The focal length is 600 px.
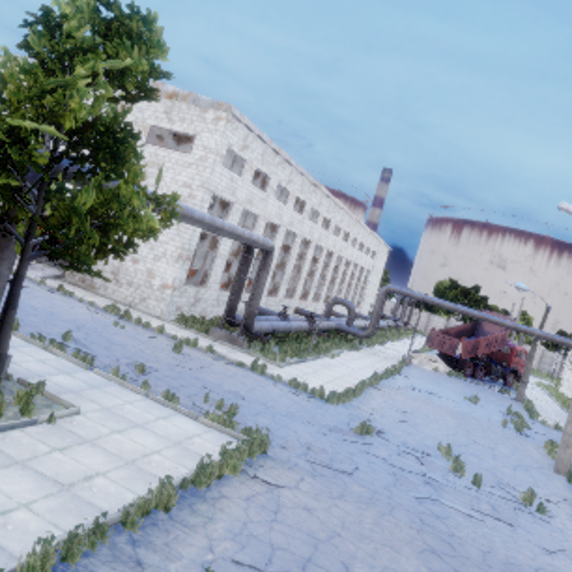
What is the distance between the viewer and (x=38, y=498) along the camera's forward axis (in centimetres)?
935

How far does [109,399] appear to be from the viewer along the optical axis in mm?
15084

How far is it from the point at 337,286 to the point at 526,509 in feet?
155

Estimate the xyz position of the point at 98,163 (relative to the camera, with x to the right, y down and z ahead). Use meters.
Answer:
(-3.91, -2.54, 11.79)

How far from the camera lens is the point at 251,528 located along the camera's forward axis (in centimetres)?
1107

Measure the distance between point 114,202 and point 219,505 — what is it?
5.87 meters

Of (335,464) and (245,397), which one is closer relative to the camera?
(335,464)

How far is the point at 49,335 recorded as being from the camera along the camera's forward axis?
18.9 m

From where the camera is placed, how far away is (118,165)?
11.8 m

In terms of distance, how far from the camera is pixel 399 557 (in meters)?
12.1

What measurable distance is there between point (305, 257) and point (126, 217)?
132 ft

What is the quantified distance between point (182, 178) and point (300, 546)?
2231cm

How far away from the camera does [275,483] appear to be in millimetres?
13476

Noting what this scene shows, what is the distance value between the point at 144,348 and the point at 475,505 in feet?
38.3

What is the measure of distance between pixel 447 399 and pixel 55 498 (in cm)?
2917

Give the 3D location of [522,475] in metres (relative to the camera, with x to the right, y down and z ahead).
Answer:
(7.96, 6.28, 22.80)

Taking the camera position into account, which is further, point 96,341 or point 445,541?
point 96,341

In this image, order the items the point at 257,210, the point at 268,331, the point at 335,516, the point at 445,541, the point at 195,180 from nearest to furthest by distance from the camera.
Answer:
the point at 335,516, the point at 445,541, the point at 195,180, the point at 268,331, the point at 257,210

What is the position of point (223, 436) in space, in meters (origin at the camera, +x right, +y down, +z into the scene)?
(-1.64, 3.60, 15.40)

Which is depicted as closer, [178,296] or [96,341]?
[96,341]

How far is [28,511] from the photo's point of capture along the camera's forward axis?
351 inches

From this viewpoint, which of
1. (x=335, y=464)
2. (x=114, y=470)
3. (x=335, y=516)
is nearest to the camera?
(x=114, y=470)

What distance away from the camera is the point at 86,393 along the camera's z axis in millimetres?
14895
